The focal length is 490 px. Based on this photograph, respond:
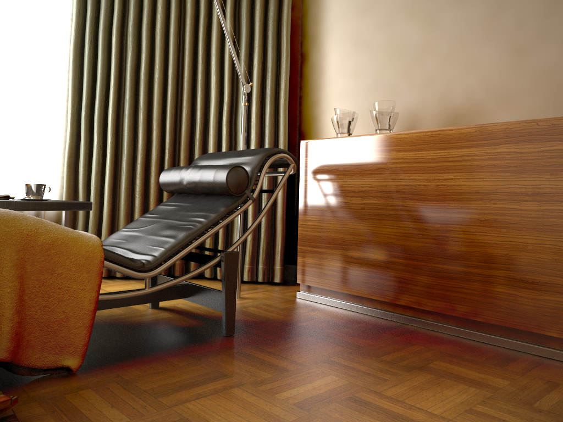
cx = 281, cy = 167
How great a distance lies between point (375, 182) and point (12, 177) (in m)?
2.28

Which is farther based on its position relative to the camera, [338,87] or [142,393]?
[338,87]

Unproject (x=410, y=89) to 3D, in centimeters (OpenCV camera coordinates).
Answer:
(74, -45, 280)

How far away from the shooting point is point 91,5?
3288 millimetres

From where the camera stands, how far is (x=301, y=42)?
3474 millimetres

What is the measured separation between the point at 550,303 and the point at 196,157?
7.35ft

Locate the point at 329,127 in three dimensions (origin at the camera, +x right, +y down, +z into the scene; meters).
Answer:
(0.32, -0.26, 3.23)

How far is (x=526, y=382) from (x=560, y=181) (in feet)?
2.38

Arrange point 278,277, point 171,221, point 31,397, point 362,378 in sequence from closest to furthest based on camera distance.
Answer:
point 31,397 → point 362,378 → point 171,221 → point 278,277

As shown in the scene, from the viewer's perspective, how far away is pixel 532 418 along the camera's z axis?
4.23 ft

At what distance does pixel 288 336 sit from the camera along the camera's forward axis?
1.99 meters

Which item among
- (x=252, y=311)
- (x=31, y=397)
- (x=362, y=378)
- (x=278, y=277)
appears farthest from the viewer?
(x=278, y=277)

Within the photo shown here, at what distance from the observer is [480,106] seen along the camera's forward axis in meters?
2.49

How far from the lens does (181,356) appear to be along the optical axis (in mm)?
1707

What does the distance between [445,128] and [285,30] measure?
1.52m

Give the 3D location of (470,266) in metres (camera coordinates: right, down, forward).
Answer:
(0.79, 0.42, 2.03)

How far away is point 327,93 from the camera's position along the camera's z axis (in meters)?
3.26

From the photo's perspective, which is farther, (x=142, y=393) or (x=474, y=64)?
(x=474, y=64)

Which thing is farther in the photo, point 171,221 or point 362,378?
point 171,221

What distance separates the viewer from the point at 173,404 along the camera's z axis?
131cm

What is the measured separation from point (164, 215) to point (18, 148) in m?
1.51

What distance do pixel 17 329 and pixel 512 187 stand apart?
1797mm

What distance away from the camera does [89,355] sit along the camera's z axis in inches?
66.4
